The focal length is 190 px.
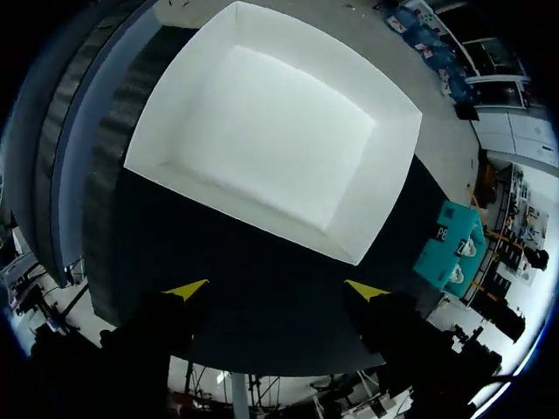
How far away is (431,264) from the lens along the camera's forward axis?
1.418ft

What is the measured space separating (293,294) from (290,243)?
150 millimetres

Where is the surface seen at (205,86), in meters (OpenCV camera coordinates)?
(-0.135, -0.241, 0.268)

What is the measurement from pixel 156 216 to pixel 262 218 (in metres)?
0.240

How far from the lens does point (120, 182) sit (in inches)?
11.60

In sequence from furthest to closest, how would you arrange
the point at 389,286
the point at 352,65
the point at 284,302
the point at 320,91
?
the point at 389,286 → the point at 284,302 → the point at 320,91 → the point at 352,65

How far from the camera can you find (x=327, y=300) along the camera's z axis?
1.529 ft

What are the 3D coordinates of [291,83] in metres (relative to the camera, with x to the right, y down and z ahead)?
(0.027, -0.258, 0.296)

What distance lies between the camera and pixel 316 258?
0.418m

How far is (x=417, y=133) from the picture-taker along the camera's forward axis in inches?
8.70

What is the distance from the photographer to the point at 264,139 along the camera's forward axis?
0.324m

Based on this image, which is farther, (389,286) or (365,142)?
(389,286)

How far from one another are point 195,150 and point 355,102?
34.3 centimetres

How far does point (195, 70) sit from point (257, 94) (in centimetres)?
12.9

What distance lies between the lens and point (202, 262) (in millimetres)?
376

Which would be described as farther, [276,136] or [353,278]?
[353,278]

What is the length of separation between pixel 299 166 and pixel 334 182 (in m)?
0.086

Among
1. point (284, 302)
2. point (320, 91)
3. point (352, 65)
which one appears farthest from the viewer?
point (284, 302)

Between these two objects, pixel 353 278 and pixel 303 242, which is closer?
pixel 303 242

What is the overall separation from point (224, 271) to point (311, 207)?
9.30 inches

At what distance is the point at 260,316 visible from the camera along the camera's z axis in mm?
447

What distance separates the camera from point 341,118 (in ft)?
1.083

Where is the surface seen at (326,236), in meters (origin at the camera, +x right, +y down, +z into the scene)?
(0.099, 0.046, 0.363)
